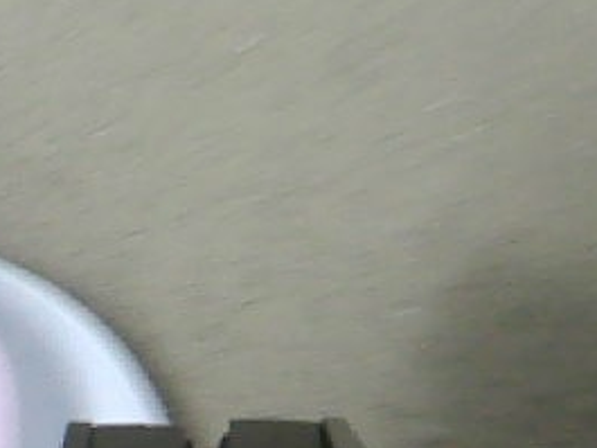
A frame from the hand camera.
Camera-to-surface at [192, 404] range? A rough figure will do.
401 mm

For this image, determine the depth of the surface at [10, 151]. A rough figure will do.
456 mm

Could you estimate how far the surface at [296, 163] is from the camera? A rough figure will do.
480 mm

